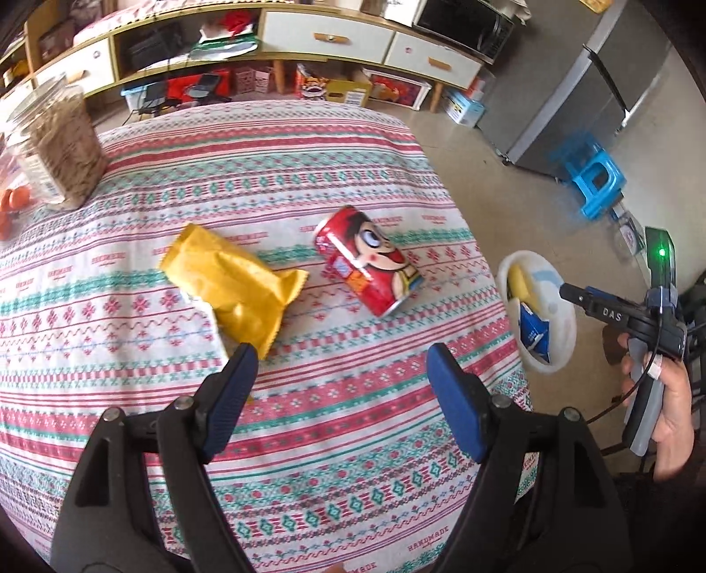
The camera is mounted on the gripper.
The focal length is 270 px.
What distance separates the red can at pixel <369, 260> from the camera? The red can at pixel <369, 260> sits about 195 millimeters away.
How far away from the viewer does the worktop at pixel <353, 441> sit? Estimated at 176 millimeters.
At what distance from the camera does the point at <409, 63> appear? Depth: 834 millimeters.
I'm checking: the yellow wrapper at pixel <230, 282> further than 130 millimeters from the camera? Yes.
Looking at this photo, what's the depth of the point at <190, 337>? Depth: 182 millimeters.
